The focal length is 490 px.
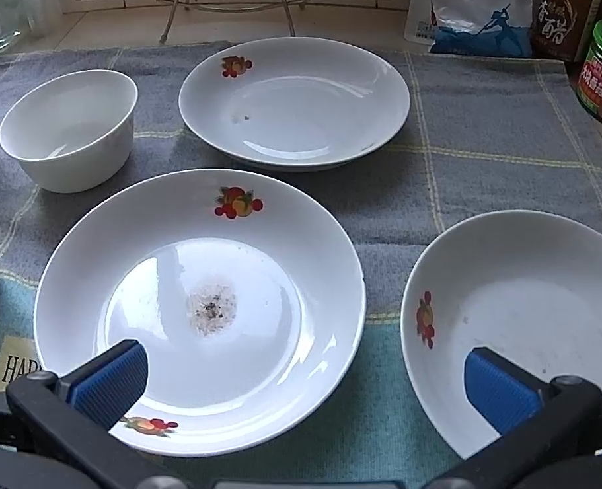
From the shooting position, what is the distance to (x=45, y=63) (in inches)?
18.59

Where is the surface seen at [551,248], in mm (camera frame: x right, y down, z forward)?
(163, 3, 291)

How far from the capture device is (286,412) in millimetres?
222

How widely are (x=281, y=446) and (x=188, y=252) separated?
0.14 m

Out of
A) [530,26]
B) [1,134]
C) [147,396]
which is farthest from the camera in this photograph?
[530,26]

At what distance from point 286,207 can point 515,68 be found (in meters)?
0.33

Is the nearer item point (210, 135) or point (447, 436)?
point (447, 436)

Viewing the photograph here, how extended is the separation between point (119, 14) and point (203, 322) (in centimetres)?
47.8

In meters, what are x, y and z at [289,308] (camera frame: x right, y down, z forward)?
(-0.006, 0.037, 0.279)

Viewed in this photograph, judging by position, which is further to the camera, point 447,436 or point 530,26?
point 530,26

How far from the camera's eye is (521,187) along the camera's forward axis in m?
0.35

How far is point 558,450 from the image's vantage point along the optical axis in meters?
0.07

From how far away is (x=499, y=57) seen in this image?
1.522 ft

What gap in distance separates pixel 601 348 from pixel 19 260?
388mm

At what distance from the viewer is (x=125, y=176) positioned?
0.36 m

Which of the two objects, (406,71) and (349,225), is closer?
(349,225)

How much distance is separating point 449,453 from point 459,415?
0.02 metres

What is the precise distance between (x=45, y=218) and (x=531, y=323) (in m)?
0.34

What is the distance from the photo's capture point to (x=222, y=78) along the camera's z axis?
1.350ft

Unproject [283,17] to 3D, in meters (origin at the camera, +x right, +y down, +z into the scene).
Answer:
(-0.021, -0.264, 0.530)

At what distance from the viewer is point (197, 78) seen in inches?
15.37

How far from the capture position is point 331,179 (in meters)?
0.35

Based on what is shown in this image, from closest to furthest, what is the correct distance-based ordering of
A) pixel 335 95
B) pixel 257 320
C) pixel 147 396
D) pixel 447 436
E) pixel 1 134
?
1. pixel 447 436
2. pixel 147 396
3. pixel 257 320
4. pixel 1 134
5. pixel 335 95
